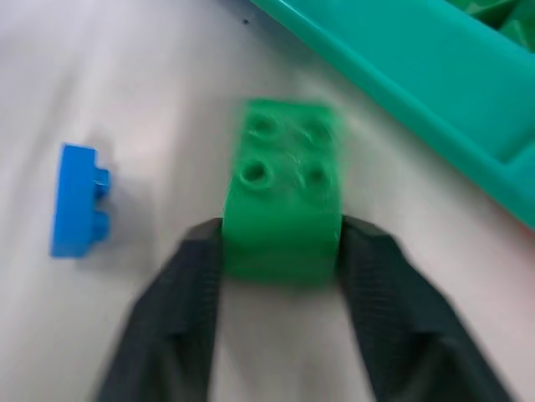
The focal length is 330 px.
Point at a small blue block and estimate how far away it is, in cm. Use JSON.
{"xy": [80, 225], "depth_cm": 9.1}
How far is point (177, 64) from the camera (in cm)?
13.0
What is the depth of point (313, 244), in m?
0.084
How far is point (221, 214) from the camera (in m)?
0.104
